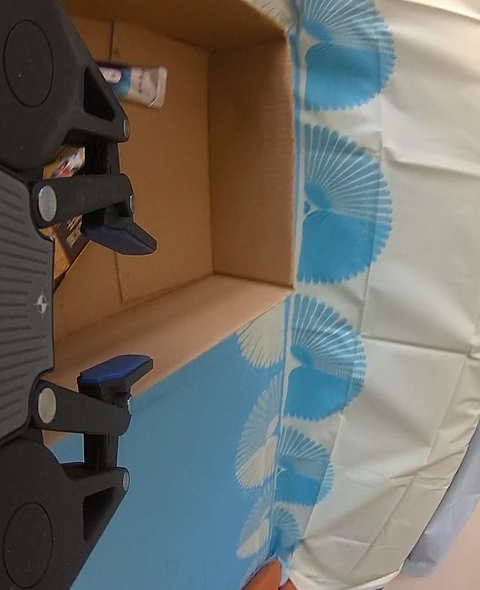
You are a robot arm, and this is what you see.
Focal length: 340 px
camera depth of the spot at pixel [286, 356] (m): 0.665
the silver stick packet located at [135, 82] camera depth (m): 0.237
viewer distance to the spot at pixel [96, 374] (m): 0.094
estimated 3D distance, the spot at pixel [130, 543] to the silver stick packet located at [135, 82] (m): 0.539
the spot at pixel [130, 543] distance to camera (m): 0.364
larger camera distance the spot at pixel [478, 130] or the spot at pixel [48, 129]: spot at pixel [478, 130]
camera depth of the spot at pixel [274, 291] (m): 0.343
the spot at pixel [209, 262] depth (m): 0.389
